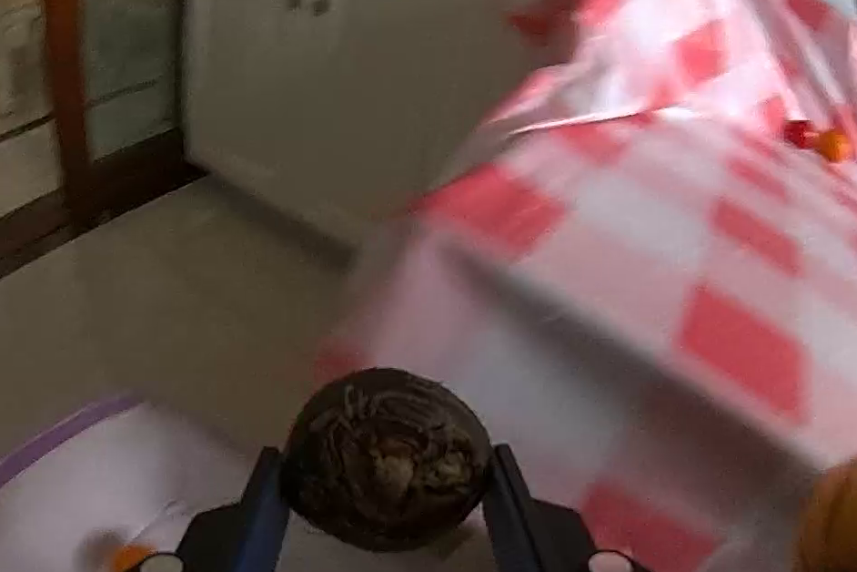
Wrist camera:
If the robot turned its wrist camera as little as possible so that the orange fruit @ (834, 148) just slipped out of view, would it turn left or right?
left

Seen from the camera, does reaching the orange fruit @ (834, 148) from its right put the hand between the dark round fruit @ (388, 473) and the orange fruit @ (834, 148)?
no

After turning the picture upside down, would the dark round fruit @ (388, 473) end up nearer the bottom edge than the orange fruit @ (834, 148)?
no

